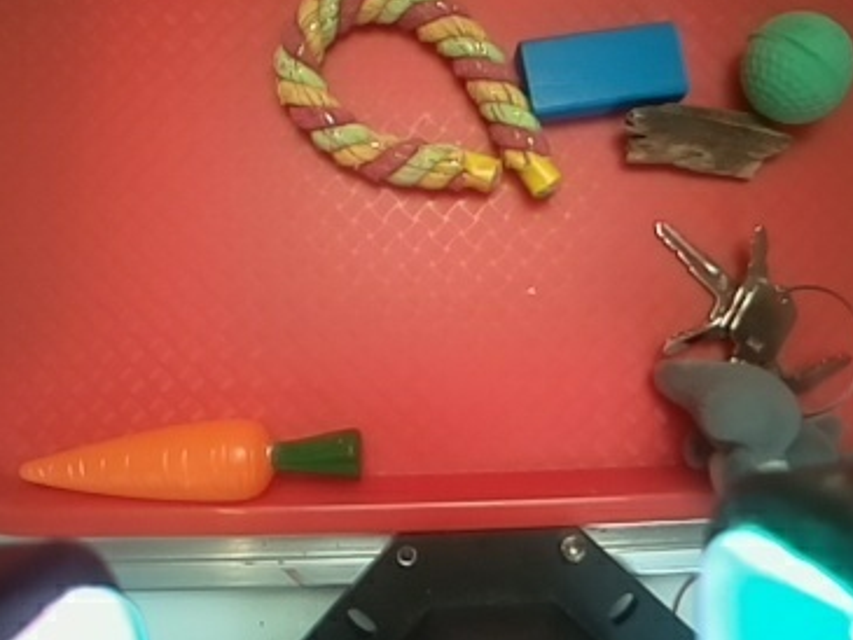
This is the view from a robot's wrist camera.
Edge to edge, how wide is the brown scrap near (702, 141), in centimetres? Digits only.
2.4
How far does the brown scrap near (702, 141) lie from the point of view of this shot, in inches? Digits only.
11.4
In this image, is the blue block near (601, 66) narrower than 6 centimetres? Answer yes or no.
yes
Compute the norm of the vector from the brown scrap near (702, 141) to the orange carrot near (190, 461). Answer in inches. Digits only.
8.7
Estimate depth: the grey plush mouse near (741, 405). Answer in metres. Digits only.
0.253
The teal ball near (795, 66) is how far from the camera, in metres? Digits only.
0.275
